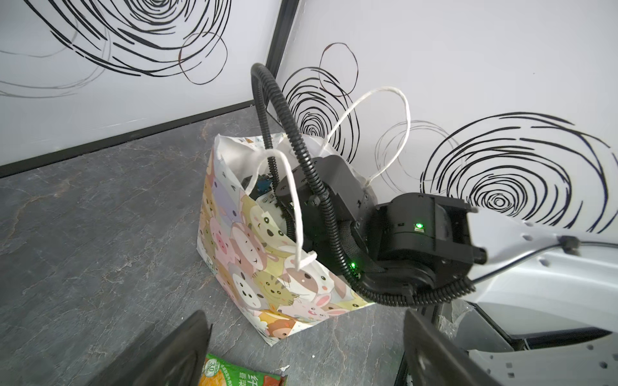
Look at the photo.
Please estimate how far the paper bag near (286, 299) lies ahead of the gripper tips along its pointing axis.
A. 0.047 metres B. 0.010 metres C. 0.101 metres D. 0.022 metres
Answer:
C
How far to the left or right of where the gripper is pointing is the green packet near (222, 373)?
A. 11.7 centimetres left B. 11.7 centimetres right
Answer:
A
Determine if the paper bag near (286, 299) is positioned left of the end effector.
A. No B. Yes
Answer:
B
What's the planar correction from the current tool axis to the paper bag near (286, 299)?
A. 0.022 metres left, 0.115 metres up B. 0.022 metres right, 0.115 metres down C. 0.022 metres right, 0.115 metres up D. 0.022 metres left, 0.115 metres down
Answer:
D
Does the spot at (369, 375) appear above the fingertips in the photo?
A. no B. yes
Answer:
A
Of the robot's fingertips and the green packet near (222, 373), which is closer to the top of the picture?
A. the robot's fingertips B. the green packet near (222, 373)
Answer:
A
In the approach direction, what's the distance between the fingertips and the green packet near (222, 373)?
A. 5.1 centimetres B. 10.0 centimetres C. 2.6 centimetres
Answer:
B
